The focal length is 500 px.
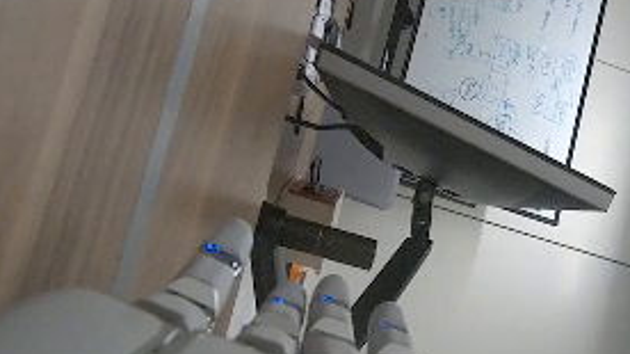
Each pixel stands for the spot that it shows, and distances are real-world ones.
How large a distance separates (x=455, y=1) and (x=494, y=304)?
1207 millimetres

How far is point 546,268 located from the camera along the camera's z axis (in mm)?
2130

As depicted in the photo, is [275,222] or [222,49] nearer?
[222,49]

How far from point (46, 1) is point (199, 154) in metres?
0.157

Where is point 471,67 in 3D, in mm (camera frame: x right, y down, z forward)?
(627, -403, 1979)

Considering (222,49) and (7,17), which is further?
(222,49)

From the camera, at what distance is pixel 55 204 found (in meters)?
0.211

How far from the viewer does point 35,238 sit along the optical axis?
0.671 ft

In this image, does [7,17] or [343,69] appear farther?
[343,69]

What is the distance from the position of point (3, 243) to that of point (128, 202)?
76 mm

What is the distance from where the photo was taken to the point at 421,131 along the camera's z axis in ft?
1.897

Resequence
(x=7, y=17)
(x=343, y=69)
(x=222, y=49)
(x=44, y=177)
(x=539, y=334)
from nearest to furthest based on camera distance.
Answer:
(x=7, y=17) → (x=44, y=177) → (x=222, y=49) → (x=343, y=69) → (x=539, y=334)

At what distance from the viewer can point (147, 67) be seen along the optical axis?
25.4 cm

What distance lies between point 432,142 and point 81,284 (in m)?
0.429

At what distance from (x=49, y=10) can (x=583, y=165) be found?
2.397 m

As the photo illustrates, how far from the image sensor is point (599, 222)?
2.130 metres

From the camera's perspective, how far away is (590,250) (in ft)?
6.940

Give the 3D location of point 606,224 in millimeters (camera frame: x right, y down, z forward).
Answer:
(1360, 196, 2124)

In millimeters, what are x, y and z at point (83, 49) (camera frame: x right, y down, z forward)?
(-76, -39, 207)

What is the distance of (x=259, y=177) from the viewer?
1.605ft

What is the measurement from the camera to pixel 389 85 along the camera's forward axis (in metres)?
0.560

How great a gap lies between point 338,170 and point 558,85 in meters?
1.005

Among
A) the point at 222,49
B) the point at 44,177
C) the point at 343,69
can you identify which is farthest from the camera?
the point at 343,69
